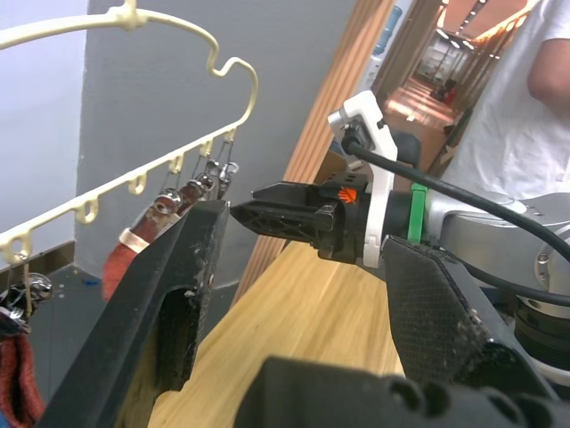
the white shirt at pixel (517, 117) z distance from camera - 0.828 m
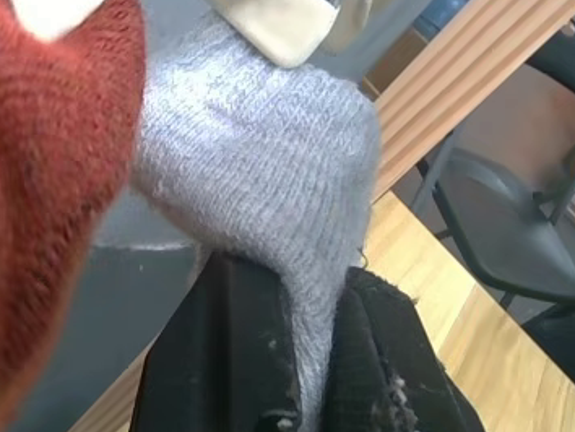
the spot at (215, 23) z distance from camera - 0.089 m
